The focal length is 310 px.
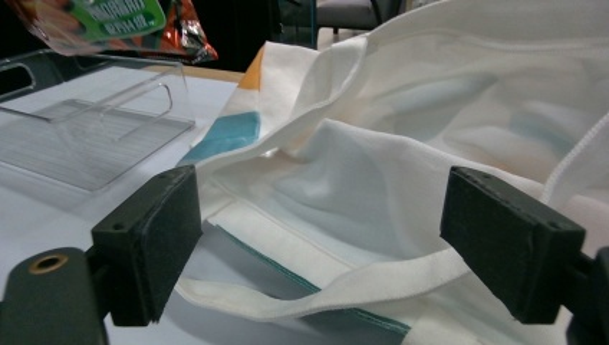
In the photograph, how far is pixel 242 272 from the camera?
0.695ft

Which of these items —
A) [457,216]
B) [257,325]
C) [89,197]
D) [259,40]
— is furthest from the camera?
[259,40]

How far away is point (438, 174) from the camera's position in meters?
0.167

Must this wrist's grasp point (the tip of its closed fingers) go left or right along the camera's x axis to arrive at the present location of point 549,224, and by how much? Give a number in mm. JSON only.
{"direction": "right", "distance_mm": 44}

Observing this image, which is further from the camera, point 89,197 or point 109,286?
point 89,197

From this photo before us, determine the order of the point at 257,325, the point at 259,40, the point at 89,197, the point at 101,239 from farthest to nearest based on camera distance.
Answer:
the point at 259,40 > the point at 89,197 > the point at 257,325 > the point at 101,239

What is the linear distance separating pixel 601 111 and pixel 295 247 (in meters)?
0.212

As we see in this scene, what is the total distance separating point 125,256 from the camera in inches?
2.51

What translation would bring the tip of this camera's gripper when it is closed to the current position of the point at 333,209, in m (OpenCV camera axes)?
(0.012, 0.019, 0.105)

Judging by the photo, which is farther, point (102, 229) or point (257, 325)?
point (257, 325)

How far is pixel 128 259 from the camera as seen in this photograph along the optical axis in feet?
0.209

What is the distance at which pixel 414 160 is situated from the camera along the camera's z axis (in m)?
0.173

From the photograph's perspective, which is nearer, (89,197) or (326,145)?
(326,145)

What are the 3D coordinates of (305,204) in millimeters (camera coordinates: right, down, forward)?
(1, 24, 231)

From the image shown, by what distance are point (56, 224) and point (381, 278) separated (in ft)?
0.886

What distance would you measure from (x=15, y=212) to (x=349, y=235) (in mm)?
300

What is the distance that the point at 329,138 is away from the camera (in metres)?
0.204

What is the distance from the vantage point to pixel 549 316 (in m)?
0.071

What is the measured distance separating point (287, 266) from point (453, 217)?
0.118 meters

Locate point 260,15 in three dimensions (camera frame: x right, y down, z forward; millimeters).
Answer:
(-198, -724, 1434)

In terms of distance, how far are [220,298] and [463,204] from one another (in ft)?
0.461

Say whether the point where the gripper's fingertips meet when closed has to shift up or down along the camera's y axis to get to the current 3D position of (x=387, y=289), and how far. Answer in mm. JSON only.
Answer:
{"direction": "down", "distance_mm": 50}

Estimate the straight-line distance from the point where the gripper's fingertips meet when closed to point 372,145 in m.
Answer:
0.082

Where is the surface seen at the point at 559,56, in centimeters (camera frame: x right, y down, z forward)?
(15.7, -7.1, 19.0)

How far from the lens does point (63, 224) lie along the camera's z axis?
26.2cm

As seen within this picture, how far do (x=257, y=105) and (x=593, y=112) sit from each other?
23.7cm

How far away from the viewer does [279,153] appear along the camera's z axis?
0.801 feet
